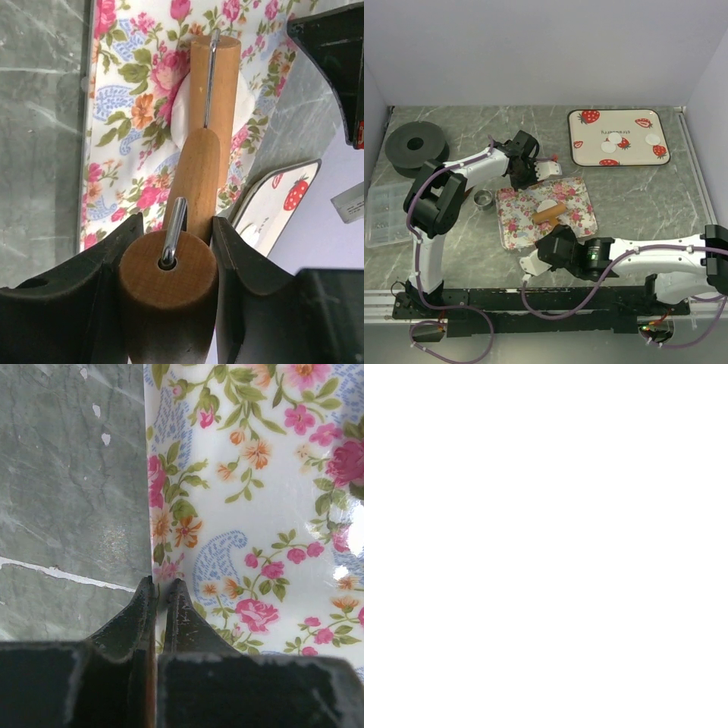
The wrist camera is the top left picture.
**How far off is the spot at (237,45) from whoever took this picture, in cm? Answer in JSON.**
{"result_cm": 19.7}

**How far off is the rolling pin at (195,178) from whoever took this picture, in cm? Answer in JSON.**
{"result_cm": 16.3}

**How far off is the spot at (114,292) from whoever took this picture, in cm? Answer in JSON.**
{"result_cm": 9.4}

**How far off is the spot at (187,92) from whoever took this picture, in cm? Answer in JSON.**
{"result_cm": 22.3}

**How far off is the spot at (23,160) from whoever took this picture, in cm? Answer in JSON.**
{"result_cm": 17.9}

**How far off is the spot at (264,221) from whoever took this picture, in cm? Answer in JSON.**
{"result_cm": 59.3}

